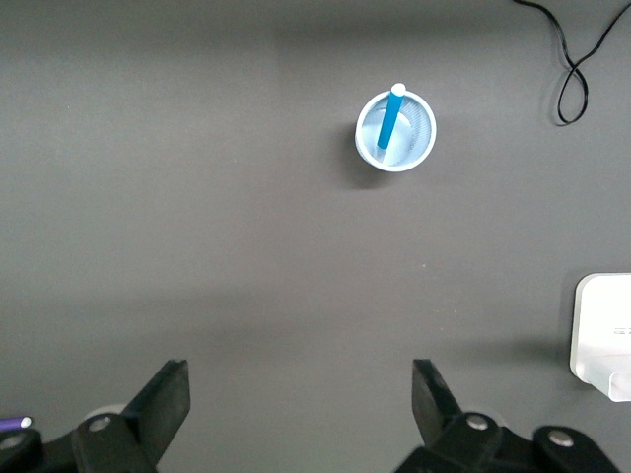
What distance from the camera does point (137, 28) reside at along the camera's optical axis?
50.4cm

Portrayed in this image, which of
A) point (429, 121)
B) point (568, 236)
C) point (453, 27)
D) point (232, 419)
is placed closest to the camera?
point (429, 121)

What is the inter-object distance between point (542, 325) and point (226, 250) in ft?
1.588

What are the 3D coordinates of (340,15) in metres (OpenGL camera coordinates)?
(0.030, 0.294, -0.500)

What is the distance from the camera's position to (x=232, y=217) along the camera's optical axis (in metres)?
0.544

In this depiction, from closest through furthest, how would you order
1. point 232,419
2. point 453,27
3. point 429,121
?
point 429,121 → point 453,27 → point 232,419

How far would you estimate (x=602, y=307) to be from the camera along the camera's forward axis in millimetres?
552

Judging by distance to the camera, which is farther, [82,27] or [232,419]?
[232,419]

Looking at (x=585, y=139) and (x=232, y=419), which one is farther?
(x=232, y=419)

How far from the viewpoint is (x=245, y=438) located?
602mm

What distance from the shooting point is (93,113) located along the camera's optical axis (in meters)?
0.522

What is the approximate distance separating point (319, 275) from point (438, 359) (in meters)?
0.223

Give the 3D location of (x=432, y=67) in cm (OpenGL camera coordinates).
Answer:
(15.4, 22.9, -51.0)

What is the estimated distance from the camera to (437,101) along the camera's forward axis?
0.517 meters

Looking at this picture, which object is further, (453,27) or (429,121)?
(453,27)

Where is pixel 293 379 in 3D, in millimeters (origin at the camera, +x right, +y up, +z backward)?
(-38, -218, -585)

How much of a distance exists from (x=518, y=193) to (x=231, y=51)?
44.2 cm

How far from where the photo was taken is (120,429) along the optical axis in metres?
0.106

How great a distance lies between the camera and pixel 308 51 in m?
0.507

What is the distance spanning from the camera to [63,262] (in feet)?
1.825

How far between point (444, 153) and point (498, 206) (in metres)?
0.110

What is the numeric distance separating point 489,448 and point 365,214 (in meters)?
0.457

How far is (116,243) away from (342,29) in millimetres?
435
